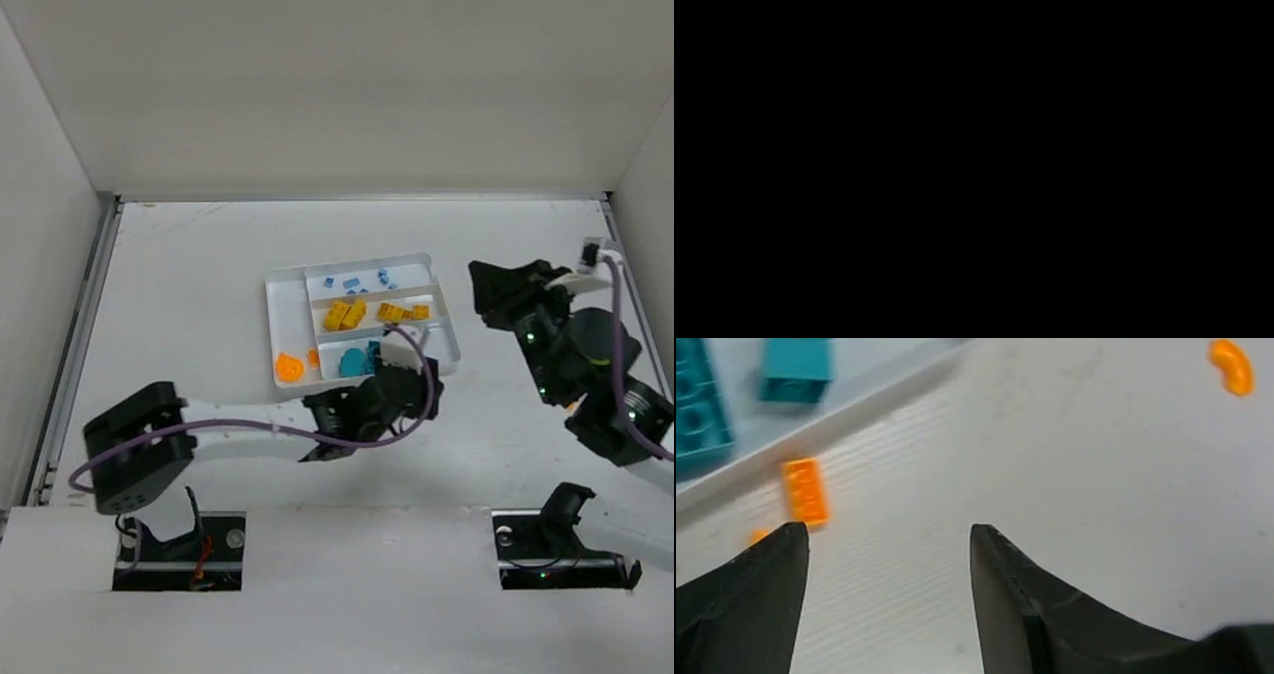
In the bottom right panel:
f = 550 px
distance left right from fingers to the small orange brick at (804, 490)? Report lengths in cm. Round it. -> That's 5 cm left.
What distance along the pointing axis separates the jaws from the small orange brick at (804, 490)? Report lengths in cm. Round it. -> Approx. 8 cm.
